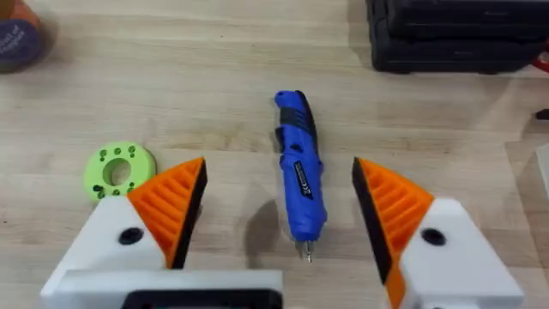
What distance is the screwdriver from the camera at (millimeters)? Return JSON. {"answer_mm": 385}
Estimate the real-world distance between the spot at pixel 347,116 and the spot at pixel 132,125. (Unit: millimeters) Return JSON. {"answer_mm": 313}
